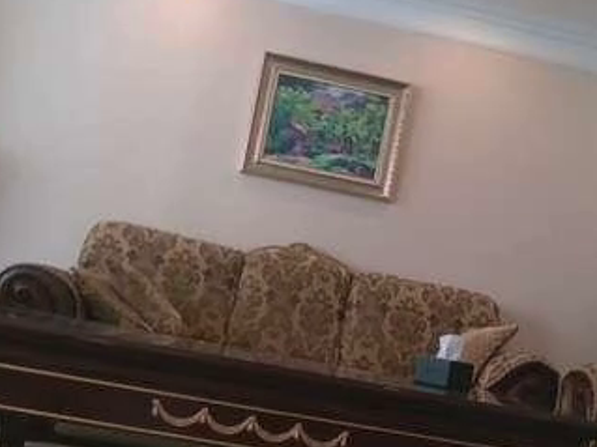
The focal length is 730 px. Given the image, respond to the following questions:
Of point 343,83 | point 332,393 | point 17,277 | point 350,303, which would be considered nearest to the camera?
point 332,393

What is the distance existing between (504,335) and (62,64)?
100.91 inches

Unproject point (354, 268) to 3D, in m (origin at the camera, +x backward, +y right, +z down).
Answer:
(-3.791, 0.295, 0.237)

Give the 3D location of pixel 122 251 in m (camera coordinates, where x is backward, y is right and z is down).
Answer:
(-3.469, -0.807, 0.138)

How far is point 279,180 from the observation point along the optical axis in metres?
3.847

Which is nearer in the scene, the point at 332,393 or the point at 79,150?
the point at 332,393

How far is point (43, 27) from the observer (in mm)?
3918

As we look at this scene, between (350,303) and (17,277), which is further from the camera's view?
(350,303)

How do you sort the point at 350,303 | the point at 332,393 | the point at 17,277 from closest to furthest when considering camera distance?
1. the point at 332,393
2. the point at 17,277
3. the point at 350,303

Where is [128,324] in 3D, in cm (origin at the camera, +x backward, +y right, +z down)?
(-289.6, -66.1, 40.0)

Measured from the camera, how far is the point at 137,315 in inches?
116.25

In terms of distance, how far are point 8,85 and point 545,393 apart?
9.768ft

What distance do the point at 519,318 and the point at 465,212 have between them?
0.633m

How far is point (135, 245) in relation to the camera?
3.483 meters

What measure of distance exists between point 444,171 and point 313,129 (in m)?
0.721

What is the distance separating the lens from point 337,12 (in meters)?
3.989

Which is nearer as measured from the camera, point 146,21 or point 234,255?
point 234,255

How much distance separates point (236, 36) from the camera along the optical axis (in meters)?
3.949

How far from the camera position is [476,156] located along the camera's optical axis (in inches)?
153.54

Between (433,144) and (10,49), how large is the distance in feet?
7.197

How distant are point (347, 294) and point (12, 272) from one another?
58.17 inches

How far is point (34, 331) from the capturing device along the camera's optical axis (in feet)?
5.298

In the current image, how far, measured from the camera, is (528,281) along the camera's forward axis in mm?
3806
